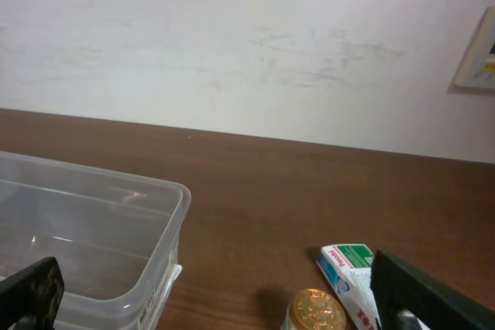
Seen from the wrist camera, is moving the gold-capped jar seen at x=315, y=313 toward the container seen at x=38, y=207 a move to the right or to the left? -> Left
Suppose the gold-capped jar seen at x=315, y=313 doesn't move. Would the container seen at x=38, y=207 have to travel farther from the camera or closer to the camera to reach it? -> Closer
in the picture, is the container seen at x=38, y=207 down or up relative to the gold-capped jar seen at x=315, y=313? -> Up
